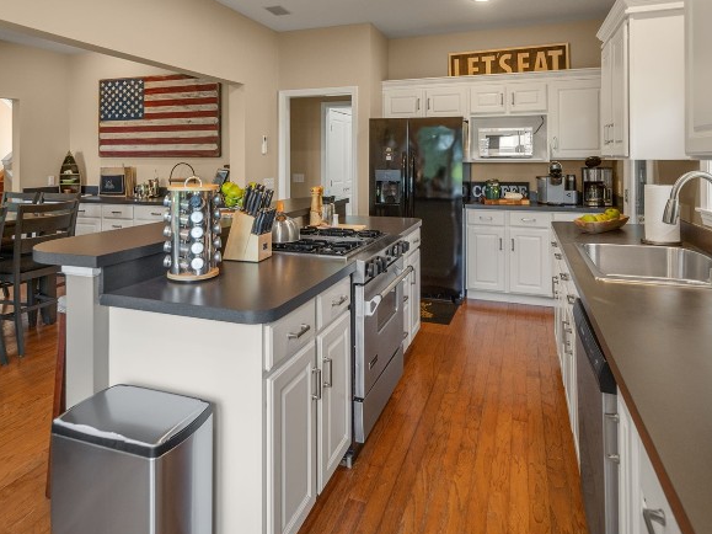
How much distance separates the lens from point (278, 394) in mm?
1689

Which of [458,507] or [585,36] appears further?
[585,36]

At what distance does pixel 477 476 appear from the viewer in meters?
2.40

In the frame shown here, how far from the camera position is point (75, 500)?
148 centimetres

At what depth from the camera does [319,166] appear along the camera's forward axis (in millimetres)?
6897

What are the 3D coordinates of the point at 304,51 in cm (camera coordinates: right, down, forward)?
(-55, -228, 586)

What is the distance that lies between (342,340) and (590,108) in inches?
165

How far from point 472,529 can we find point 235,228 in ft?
4.90

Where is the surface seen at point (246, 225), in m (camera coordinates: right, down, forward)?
(-0.46, -0.17, 2.35)

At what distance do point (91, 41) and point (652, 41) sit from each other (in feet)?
11.0

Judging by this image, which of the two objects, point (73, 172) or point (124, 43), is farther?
point (73, 172)

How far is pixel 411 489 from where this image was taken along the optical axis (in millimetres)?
2299

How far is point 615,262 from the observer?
116 inches

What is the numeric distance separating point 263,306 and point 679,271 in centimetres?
216

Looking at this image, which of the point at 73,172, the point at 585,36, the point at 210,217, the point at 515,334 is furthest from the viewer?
the point at 73,172

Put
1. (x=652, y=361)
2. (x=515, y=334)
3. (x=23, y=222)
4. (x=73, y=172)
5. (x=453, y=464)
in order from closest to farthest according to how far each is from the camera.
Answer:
(x=652, y=361)
(x=453, y=464)
(x=23, y=222)
(x=515, y=334)
(x=73, y=172)

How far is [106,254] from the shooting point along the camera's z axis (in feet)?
5.85

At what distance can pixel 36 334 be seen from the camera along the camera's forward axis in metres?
4.27

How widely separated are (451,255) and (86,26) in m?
3.59

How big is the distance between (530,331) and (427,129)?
2.15 meters

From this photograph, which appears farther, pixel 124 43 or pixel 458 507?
pixel 124 43

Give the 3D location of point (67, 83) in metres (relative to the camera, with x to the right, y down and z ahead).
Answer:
(-3.66, -2.33, 6.93)

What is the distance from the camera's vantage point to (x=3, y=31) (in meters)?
5.60
